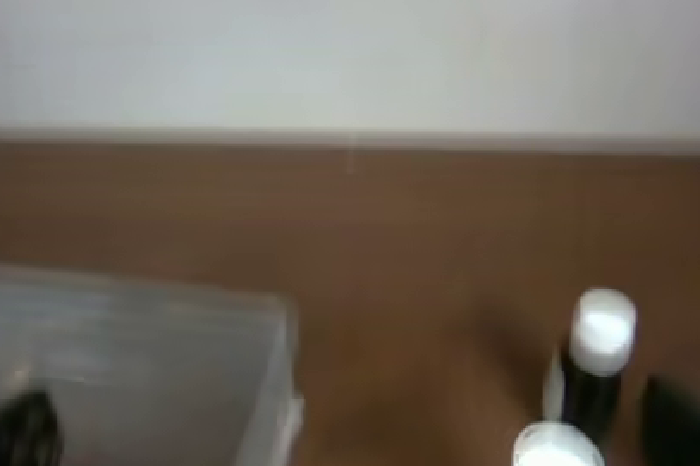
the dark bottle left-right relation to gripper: Right
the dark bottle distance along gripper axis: 17 centimetres
